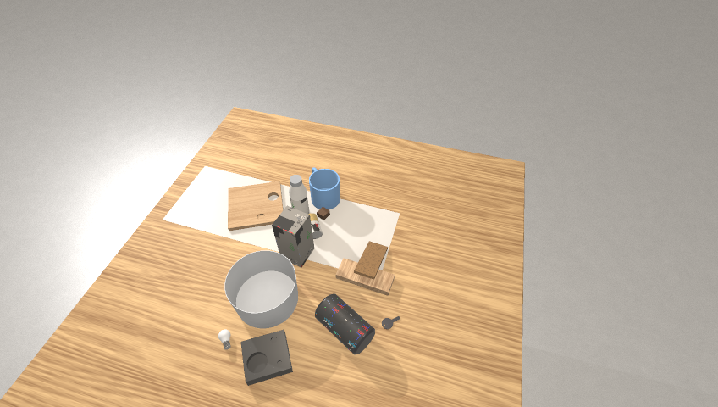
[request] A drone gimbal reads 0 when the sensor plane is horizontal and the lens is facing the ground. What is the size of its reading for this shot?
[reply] 40 deg.
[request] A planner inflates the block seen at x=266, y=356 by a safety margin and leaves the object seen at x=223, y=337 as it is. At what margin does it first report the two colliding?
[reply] 2 cm.
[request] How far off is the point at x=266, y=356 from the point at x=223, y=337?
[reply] 10 cm.
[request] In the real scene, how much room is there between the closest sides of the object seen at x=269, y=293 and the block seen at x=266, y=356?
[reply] 2 cm.
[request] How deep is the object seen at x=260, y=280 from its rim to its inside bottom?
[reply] 8 cm.
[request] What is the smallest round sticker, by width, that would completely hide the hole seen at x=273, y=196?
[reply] 3 cm.
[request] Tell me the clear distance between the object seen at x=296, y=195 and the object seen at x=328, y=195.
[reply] 2 cm.
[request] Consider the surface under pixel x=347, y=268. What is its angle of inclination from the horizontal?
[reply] 0 deg.
